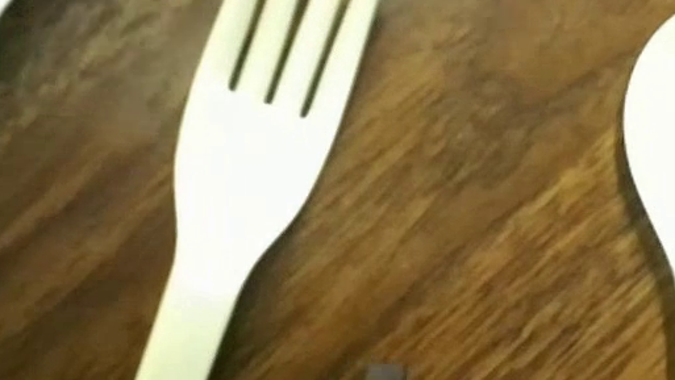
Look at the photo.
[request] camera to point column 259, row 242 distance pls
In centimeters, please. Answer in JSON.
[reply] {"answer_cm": 16.8}
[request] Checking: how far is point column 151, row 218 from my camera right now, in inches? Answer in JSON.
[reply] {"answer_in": 6.8}
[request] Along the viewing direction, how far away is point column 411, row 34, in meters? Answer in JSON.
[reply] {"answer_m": 0.177}
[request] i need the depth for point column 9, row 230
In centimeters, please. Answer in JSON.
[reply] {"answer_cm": 17.1}
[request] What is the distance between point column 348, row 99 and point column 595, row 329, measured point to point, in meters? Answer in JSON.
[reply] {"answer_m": 0.065}
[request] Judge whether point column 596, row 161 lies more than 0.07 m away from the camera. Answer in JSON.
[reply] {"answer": true}
